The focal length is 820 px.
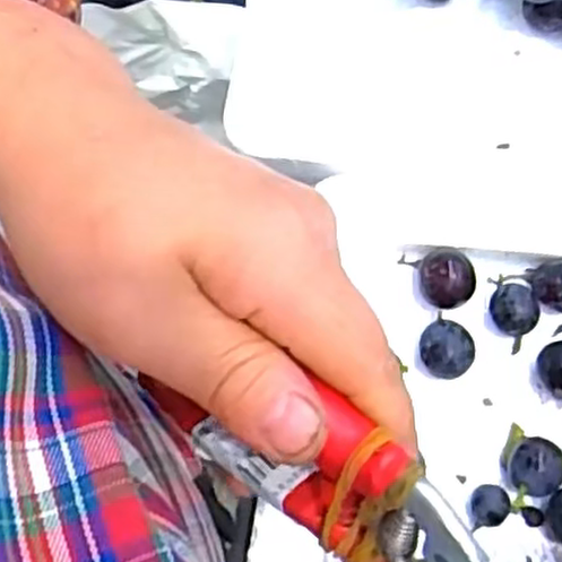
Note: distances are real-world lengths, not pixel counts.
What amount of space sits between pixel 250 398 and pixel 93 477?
0.130 ft

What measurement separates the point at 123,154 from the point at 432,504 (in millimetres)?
114

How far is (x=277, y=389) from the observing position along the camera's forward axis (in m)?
0.204

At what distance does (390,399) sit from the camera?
0.214 metres

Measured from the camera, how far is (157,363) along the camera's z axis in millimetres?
202

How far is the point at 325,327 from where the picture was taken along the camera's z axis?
0.201m

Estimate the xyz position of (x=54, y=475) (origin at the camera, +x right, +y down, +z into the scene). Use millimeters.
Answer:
(-52, 45, 200)

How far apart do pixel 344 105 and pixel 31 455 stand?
0.360 meters

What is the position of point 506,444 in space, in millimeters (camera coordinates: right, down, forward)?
(100, 72, 360)

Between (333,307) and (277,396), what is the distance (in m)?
0.026

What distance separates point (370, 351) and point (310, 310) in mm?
20

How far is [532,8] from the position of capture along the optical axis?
0.409 metres

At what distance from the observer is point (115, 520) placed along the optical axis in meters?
0.193

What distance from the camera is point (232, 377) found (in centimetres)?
20.1

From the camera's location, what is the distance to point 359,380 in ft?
0.685

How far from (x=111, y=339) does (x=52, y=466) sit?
0.105ft

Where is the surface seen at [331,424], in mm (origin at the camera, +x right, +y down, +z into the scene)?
(13, 35, 207)

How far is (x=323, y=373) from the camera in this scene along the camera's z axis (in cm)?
20.9
